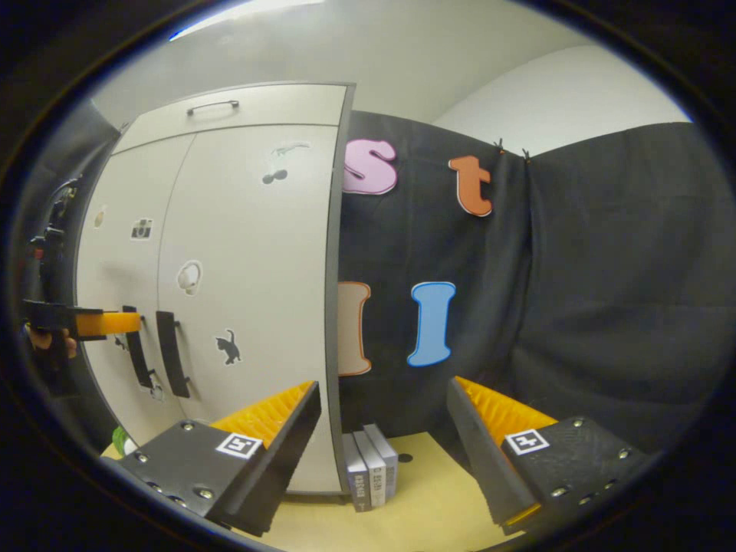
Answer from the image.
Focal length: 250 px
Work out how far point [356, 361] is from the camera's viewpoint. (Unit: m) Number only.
0.68

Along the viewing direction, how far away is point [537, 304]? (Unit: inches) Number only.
28

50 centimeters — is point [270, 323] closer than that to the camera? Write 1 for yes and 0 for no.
1

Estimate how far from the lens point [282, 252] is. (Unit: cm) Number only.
31

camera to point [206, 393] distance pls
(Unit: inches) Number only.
10

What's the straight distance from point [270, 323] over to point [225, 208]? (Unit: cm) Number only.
19

